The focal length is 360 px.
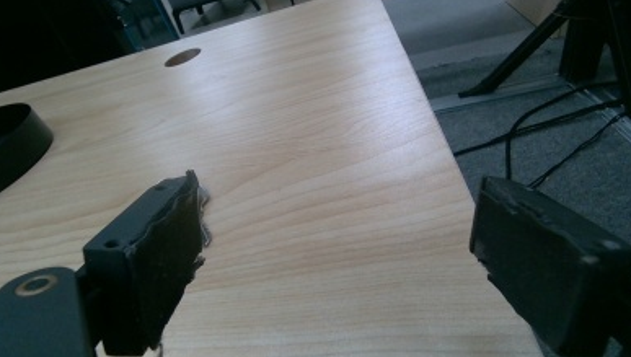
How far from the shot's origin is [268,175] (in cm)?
21.2

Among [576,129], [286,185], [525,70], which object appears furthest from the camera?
[525,70]

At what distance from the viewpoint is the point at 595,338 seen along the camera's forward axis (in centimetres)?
6.4

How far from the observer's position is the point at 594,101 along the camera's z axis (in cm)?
111.3

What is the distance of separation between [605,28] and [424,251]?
126.2cm

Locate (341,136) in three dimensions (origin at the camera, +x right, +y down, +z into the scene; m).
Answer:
(0.016, -0.026, 0.222)

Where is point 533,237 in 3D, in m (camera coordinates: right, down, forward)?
(0.044, 0.012, 0.072)

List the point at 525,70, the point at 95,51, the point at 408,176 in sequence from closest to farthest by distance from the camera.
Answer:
1. the point at 408,176
2. the point at 95,51
3. the point at 525,70

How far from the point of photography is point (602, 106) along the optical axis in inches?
42.10

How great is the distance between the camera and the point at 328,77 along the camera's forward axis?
11.40 inches

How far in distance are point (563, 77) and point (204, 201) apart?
4.687ft

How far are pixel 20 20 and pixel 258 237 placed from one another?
1.275m

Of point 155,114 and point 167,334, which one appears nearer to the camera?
point 167,334

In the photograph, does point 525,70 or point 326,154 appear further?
point 525,70

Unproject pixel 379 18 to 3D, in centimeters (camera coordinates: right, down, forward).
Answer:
(6.5, -16.2, 35.9)

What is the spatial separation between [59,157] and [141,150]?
0.317ft

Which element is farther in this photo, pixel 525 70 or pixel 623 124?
pixel 525 70

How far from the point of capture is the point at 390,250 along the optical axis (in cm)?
15.1

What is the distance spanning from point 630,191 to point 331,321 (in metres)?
1.042

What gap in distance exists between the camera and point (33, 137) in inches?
12.57

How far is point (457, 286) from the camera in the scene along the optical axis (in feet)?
0.433

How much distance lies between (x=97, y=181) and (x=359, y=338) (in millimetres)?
232

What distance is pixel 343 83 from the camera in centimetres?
27.3
